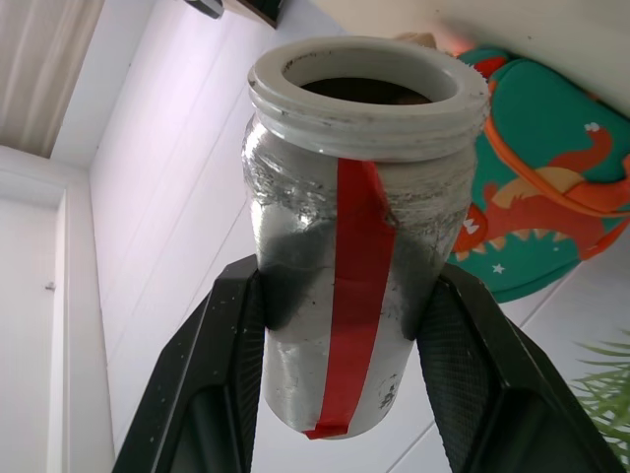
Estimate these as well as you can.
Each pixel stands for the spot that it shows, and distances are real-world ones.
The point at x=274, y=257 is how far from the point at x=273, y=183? 16 millimetres.
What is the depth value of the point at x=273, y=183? 66 millimetres.
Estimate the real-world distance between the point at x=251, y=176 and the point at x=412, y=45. 40 millimetres.
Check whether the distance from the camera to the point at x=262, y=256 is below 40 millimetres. No.
